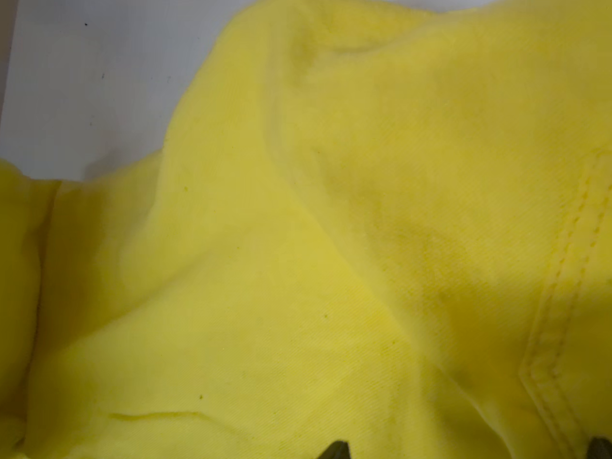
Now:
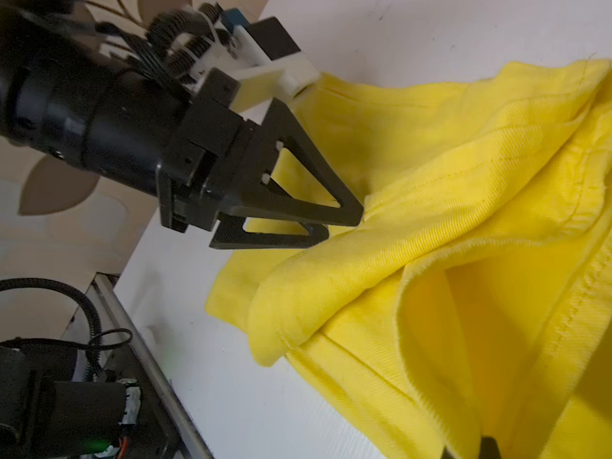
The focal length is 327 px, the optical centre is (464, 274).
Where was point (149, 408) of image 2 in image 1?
out of view
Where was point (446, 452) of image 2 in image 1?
moved
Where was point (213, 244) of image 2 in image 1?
moved
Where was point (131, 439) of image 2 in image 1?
out of view
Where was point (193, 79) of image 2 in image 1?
out of view
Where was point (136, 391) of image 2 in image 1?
out of view
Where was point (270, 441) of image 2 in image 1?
out of view
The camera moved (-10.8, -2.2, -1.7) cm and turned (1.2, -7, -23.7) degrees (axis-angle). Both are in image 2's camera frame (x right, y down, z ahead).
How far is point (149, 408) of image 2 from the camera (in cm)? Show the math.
Same point in image 1: out of view, so can't triangulate
Estimated depth ≈ 31.0 cm
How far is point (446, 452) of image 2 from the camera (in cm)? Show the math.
Same point in image 1: it moved, so can't triangulate
Estimated depth ≈ 8.4 cm
